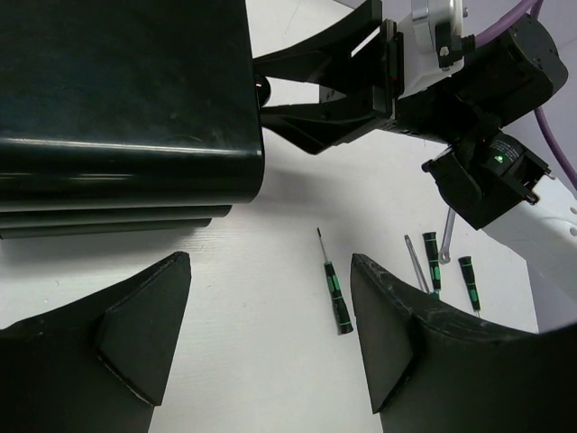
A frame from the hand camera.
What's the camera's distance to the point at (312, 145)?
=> about 326 mm
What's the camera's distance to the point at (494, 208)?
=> about 305 mm
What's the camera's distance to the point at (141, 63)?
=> about 227 mm
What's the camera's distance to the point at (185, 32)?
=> about 247 mm
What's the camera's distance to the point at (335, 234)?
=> about 508 mm
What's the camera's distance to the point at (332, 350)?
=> about 469 mm
